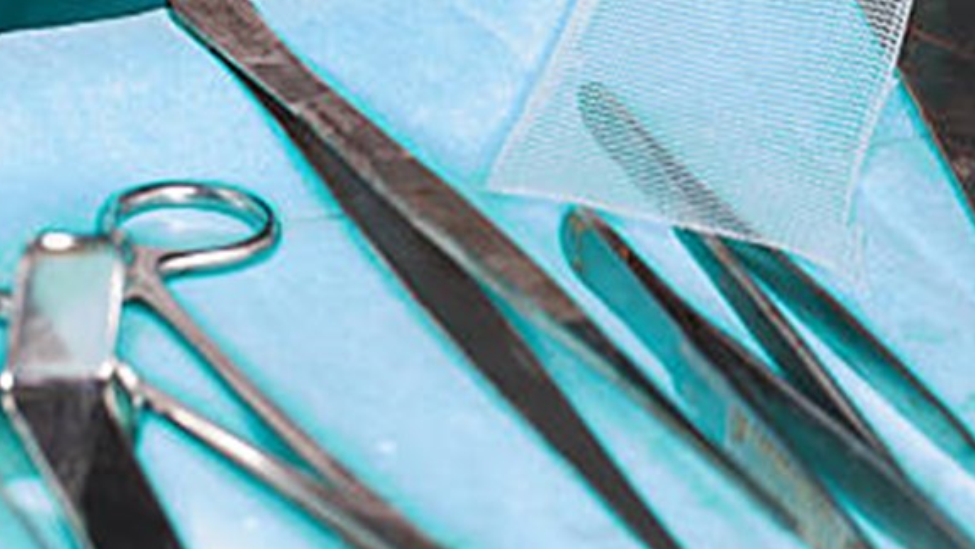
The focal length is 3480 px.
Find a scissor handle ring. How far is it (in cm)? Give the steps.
Pixel: (193, 200)
Endpoints: (100, 216), (281, 231)
Size in the image = √((281 − 100)² + (231 − 216)²) = 182 px
Actual size ≈ 3.2 cm
Depth = focal length × actual size ÷ size in the image = 3480 × 3.2 ÷ 182 = 61.2 cm
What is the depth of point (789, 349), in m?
0.601
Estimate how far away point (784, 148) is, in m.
0.651
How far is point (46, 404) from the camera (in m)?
0.562
